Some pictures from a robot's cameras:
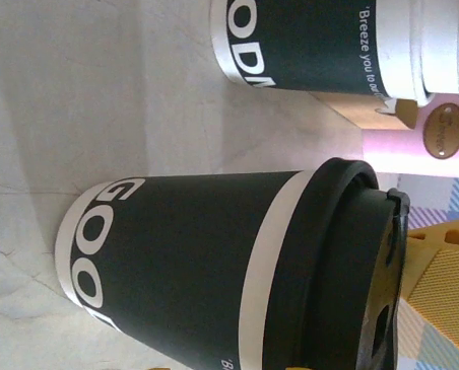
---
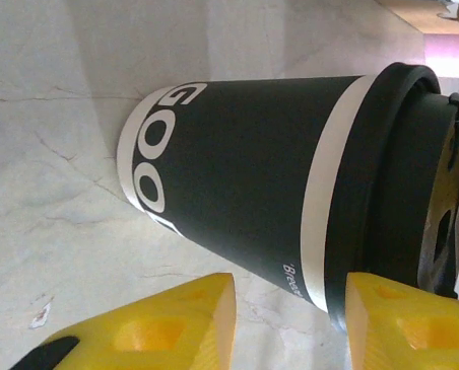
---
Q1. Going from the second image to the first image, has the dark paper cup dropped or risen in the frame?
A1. dropped

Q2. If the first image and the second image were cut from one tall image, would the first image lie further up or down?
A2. up

